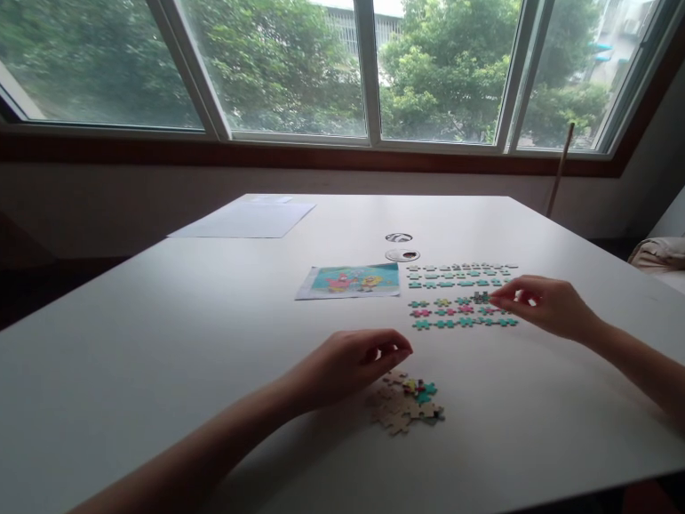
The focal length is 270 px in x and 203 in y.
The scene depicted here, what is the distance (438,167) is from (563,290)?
1.497 m

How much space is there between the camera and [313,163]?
1.625 m

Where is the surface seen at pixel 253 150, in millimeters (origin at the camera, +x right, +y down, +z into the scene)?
(-385, -672, 1597)

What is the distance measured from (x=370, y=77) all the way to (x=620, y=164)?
65.17 inches

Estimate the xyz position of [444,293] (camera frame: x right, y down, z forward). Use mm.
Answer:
(150, 73, 393)

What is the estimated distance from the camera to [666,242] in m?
0.883

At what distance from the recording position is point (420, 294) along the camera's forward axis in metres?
0.398

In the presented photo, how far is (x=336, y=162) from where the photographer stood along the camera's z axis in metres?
1.589

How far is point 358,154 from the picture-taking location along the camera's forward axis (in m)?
1.516

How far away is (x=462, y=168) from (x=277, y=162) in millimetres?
972

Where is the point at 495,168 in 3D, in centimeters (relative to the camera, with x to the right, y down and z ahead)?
(85.9, -69.3, 143.9)

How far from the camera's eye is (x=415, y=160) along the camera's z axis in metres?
1.474

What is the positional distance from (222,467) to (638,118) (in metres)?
2.379

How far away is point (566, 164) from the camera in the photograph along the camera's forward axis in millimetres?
1353

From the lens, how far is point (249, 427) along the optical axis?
20.8 cm

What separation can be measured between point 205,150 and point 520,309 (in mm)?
1749

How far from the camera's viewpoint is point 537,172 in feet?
4.649

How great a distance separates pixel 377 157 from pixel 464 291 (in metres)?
1.339

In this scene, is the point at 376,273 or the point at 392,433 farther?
the point at 376,273
